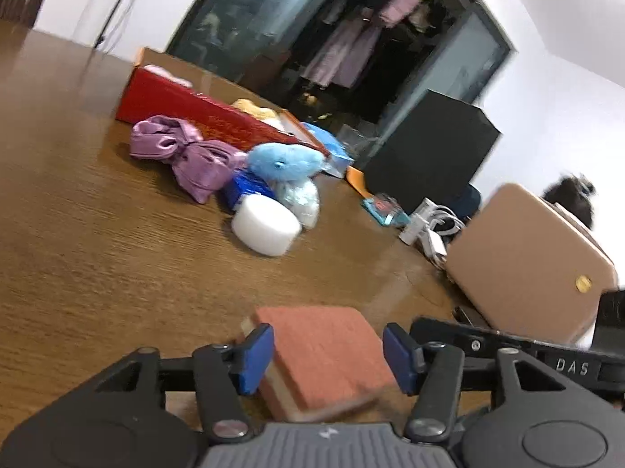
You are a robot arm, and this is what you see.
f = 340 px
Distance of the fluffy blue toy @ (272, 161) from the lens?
around 34.0 centimeters
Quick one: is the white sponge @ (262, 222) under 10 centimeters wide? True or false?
true
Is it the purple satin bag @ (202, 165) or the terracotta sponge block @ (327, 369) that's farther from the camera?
the purple satin bag
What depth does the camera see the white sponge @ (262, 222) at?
around 28.7 centimeters
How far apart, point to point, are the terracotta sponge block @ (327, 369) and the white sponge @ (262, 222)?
around 15.4 centimeters
